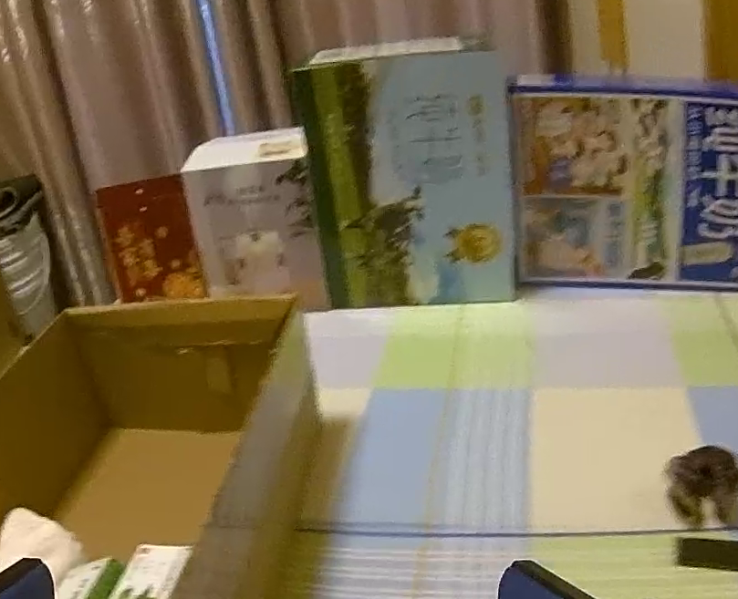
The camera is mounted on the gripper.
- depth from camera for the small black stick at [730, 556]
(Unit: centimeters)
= 39.7
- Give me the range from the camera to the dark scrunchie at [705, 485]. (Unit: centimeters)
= 43.0
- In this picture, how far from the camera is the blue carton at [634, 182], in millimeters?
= 692
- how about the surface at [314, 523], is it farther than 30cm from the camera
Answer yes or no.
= Yes.
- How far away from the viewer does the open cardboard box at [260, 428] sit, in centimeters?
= 39.2
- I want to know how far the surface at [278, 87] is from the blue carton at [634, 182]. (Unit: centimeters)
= 107.0
